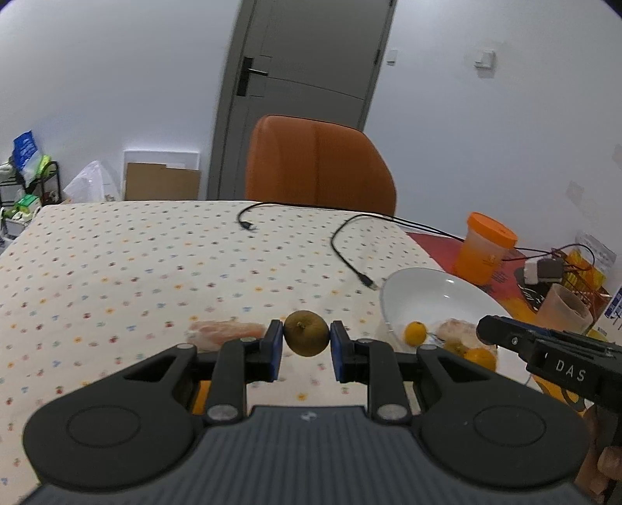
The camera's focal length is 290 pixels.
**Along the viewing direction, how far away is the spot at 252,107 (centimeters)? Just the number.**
144.6

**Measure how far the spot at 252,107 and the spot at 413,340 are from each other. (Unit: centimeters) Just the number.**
155.6

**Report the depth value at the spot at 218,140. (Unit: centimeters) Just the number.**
149.1

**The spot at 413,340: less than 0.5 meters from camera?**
Yes

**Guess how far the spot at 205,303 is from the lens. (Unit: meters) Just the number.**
0.286

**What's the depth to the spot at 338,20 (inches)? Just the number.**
49.6

